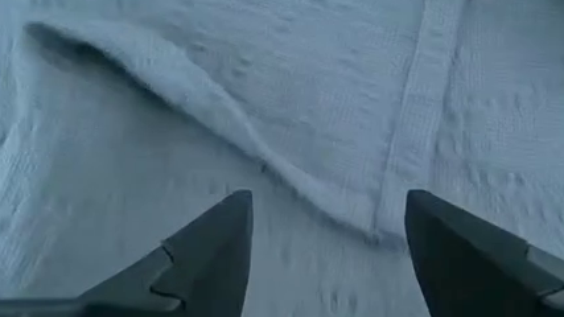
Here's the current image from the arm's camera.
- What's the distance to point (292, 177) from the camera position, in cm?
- approximately 16.3 cm
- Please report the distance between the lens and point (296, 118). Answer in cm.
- approximately 17.1 cm
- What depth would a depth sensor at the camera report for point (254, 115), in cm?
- approximately 17.2 cm
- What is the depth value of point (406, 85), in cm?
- approximately 17.4 cm
